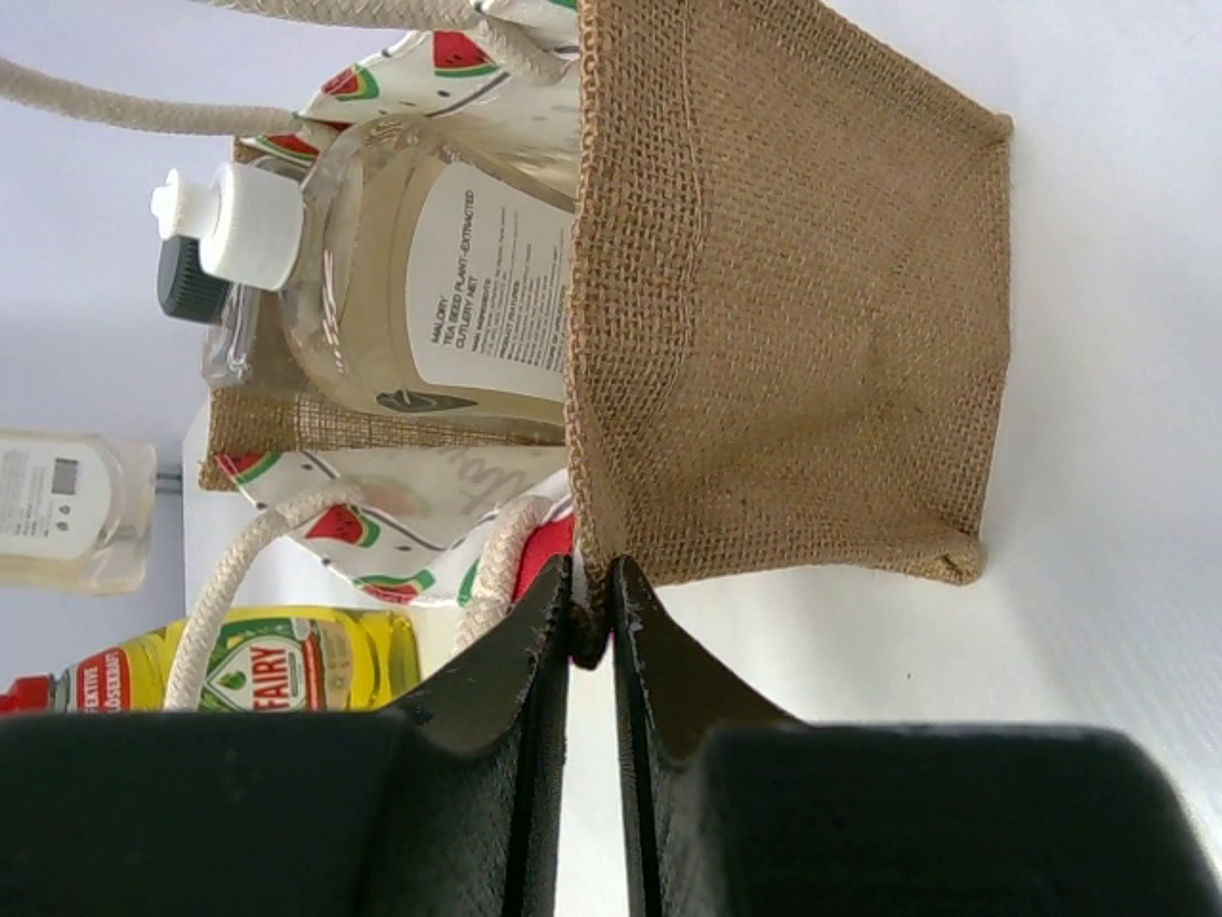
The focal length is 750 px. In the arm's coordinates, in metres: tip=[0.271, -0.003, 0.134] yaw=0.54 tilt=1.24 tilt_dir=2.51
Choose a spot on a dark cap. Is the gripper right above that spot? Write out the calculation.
Dark cap: at (193, 295)
Where the gripper would land: (901, 582)
Gap right in the picture ≈ -0.144 m
Gap up in the picture ≈ 0.091 m
Picture right, in the arm's axes = (cos(yaw), sin(yaw)) = (cos(0.54), sin(0.54)) = (0.858, 0.514)
Picture up, in the arm's axes = (-sin(yaw), cos(yaw)) = (-0.514, 0.858)
Move = gap right × picture right + gap up × picture up = -0.144 × (0.858, 0.514) + 0.091 × (-0.514, 0.858) = (-0.170, 0.004) m
New position = tip + move = (0.271, -0.003) + (-0.170, 0.004) = (0.101, 0.001) m
Length of the move = √((-0.170)² + 0.004²) = 0.170 m
Lined up (within 0.02 m)? 0.170 ≥ 0.02, so no
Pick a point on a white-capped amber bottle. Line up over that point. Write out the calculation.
White-capped amber bottle: at (413, 256)
Where the gripper would land: (901, 582)
Gap right in the picture ≈ -0.066 m
Gap up in the picture ≈ 0.088 m
Picture right, in the arm's axes = (cos(yaw), sin(yaw)) = (cos(0.54), sin(0.54)) = (0.858, 0.514)
Picture up, in the arm's axes = (-sin(yaw), cos(yaw)) = (-0.514, 0.858)
Move = gap right × picture right + gap up × picture up = -0.066 × (0.858, 0.514) + 0.088 × (-0.514, 0.858) = (-0.102, 0.042) m
New position = tip + move = (0.271, -0.003) + (-0.102, 0.042) = (0.169, 0.039) m
Length of the move = √((-0.102)² + 0.042²) = 0.110 m
Lined up before the move (within 0.02 m)? 0.110 ≥ 0.02, so no
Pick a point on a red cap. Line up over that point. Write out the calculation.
Red cap: at (27, 696)
Where the gripper would land: (901, 582)
Gap right in the picture ≈ -0.330 m
Gap up in the picture ≈ -0.049 m
Picture right, in the arm's axes = (cos(yaw), sin(yaw)) = (cos(0.54), sin(0.54)) = (0.858, 0.514)
Picture up, in the arm's axes = (-sin(yaw), cos(yaw)) = (-0.514, 0.858)
Move = gap right × picture right + gap up × picture up = -0.330 × (0.858, 0.514) + (-0.049) × (-0.514, 0.858) = (-0.258, -0.212) m
New position = tip + move = (0.271, -0.003) + (-0.258, -0.212) = (0.013, -0.215) m
Length of the move = √((-0.258)² + (-0.212)²) = 0.334 m
Lined up before the move (within 0.02 m)? 0.334 ≥ 0.02, so no
